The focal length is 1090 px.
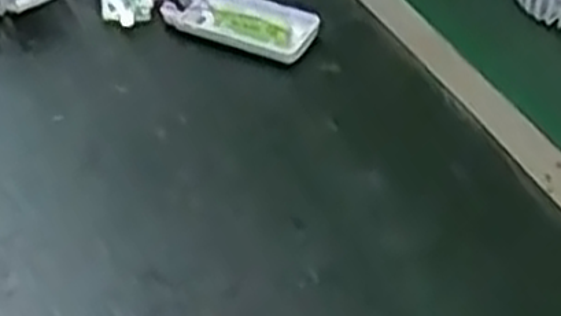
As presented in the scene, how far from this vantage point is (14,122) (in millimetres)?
595

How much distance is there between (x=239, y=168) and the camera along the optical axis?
58.4cm

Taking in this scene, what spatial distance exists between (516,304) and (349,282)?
3.16 inches

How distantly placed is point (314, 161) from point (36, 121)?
155 millimetres

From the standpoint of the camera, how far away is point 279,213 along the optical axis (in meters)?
0.559

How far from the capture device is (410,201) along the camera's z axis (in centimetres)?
57.8

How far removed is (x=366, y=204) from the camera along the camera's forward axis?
57.3cm

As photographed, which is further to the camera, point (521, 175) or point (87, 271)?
point (521, 175)

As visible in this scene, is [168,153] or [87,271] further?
[168,153]

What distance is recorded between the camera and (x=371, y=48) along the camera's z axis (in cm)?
66.7

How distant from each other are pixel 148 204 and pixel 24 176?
0.068 meters

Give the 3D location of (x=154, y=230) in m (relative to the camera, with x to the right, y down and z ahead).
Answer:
(-0.062, 0.035, 0.537)

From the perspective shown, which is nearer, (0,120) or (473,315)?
(473,315)

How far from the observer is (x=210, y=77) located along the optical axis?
652mm

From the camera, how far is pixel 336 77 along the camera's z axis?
25.91 inches

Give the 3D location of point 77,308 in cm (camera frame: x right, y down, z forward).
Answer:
(-9.3, 6.8, 50.0)

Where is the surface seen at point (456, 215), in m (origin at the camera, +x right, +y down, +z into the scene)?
(0.091, 0.030, 0.568)

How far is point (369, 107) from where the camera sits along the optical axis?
24.87 inches

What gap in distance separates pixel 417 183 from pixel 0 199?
0.218 metres

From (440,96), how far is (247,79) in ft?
0.384

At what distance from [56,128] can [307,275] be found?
0.547ft
